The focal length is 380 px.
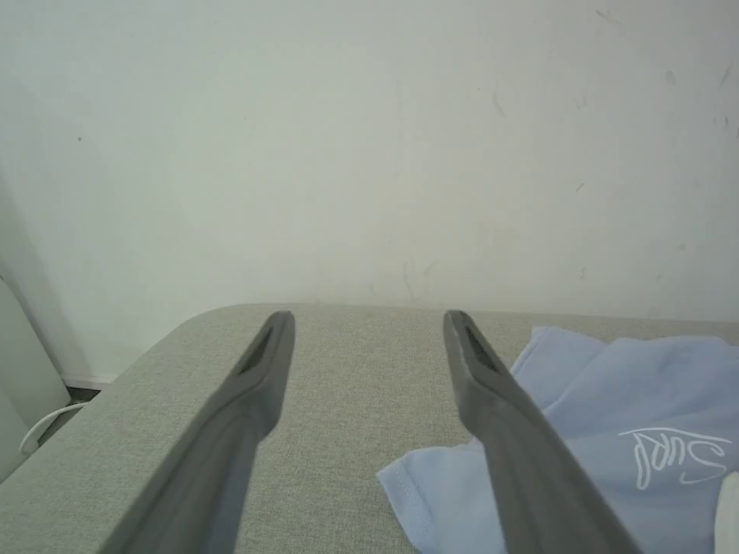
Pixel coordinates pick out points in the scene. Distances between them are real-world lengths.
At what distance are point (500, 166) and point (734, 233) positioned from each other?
0.330 m

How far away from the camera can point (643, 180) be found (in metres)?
0.475

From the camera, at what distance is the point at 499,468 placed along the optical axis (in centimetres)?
6.8

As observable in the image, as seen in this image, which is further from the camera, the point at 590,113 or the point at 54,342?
the point at 54,342

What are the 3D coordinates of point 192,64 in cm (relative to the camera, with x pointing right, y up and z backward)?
(-24.4, 29.4, -53.5)

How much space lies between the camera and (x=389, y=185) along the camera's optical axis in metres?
0.549

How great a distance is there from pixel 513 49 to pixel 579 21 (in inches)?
2.96

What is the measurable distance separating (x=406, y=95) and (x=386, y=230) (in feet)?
0.613

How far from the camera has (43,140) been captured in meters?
0.633

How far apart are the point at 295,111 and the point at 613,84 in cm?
40.4

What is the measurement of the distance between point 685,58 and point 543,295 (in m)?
0.336

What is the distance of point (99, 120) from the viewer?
0.599m

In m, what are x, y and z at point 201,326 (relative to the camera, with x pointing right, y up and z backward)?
(-0.212, -0.063, -0.481)

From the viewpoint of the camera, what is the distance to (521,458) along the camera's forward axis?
63mm

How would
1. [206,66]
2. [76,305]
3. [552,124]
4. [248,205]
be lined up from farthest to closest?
[76,305]
[248,205]
[206,66]
[552,124]

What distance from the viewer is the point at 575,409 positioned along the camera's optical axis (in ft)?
0.851

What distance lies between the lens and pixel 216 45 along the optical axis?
518 millimetres

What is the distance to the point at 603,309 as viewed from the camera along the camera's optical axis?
55.6 centimetres

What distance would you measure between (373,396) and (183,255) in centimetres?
51.4

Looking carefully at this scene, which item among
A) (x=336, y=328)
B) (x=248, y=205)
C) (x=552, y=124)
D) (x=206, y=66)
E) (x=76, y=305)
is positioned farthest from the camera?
(x=76, y=305)

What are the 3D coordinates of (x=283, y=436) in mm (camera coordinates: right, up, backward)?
(-64, -119, -277)

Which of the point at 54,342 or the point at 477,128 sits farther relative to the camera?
the point at 54,342

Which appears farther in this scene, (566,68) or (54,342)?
(54,342)
